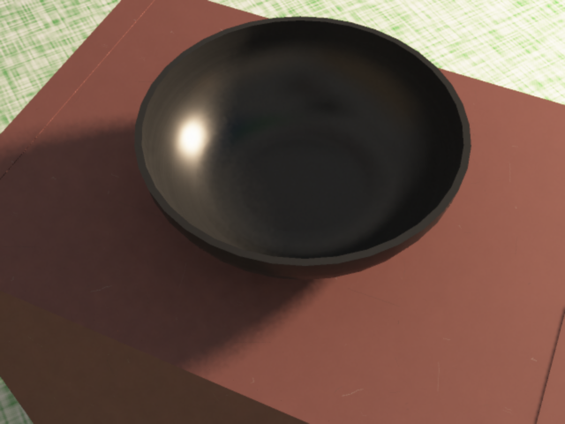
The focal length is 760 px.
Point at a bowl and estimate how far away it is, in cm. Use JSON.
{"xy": [302, 146], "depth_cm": 35.9}
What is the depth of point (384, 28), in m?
1.070
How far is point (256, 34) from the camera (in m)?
0.355
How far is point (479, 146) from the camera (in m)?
0.364
